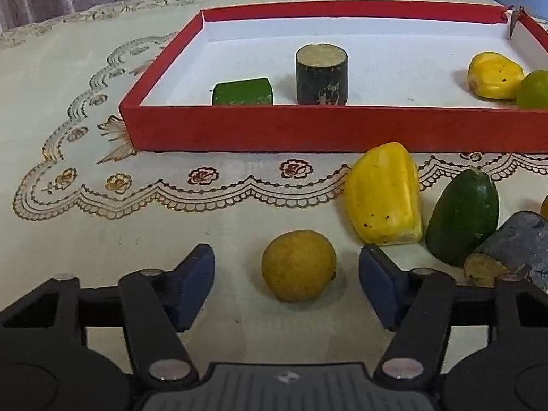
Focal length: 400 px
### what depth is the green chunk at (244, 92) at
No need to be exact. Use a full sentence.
Along the camera's viewing axis, the green chunk at (244, 92) is 23 centimeters out.

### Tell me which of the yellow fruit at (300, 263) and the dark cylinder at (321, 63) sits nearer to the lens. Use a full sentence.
In this photo, of the yellow fruit at (300, 263) and the dark cylinder at (321, 63), the one closer to the camera is the yellow fruit.

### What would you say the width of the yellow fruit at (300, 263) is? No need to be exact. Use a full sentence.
Width-wise, the yellow fruit at (300, 263) comes in at 3 centimeters.

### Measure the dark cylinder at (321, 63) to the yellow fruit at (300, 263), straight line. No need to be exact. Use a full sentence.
Between the dark cylinder at (321, 63) and the yellow fruit at (300, 263), the distance is 14 centimeters.

